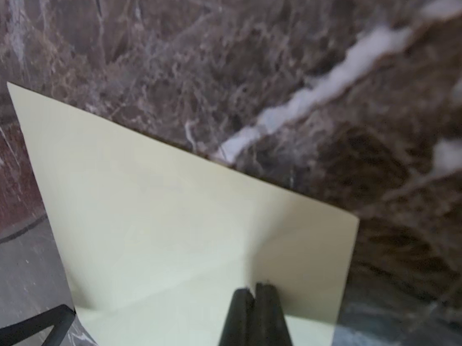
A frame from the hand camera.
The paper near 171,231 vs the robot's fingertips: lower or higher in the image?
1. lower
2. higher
2
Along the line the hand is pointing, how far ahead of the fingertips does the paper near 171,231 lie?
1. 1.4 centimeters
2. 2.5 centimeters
2
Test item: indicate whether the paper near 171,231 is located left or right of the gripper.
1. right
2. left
2
